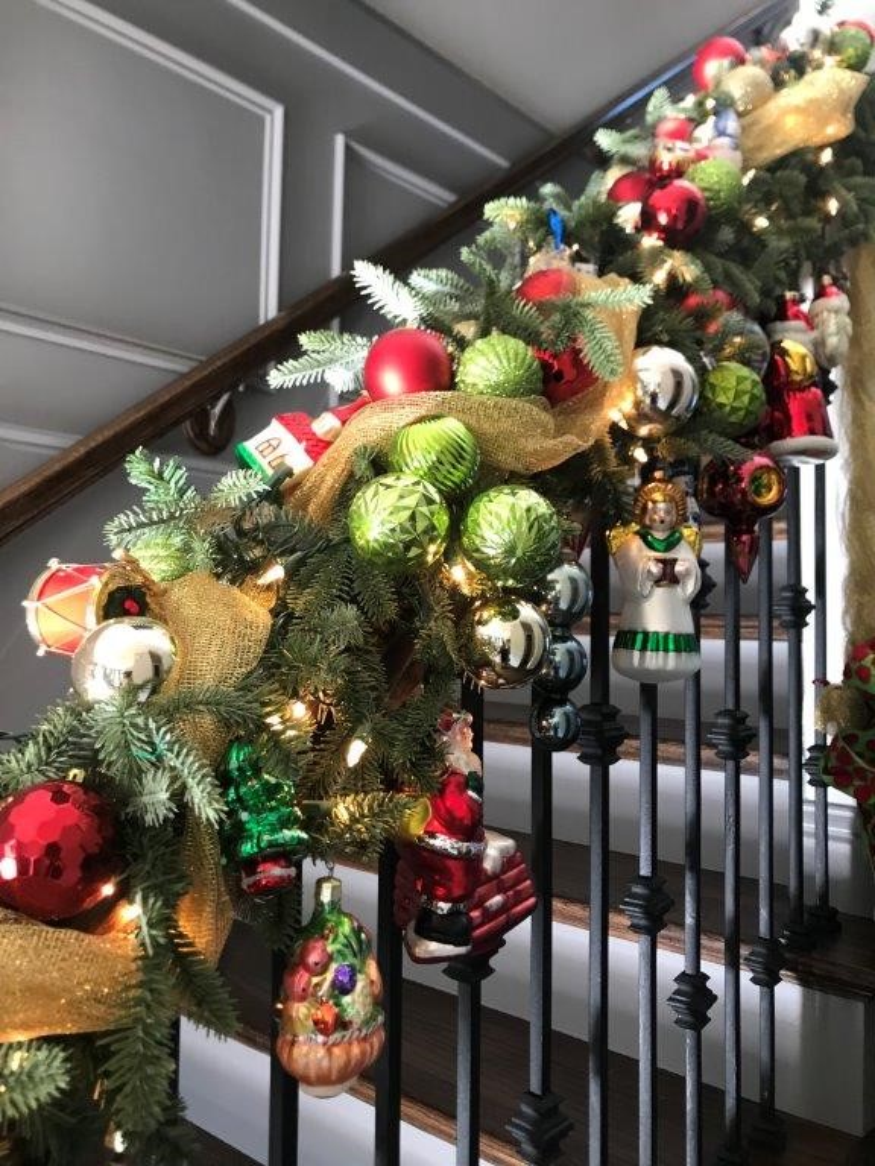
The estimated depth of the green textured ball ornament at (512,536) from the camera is 100 cm.
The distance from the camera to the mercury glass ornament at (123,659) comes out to 90 cm.
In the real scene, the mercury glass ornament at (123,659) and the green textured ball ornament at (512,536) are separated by 30 cm, point to point.
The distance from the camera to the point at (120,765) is 86 cm.
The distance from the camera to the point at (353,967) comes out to 94 cm.
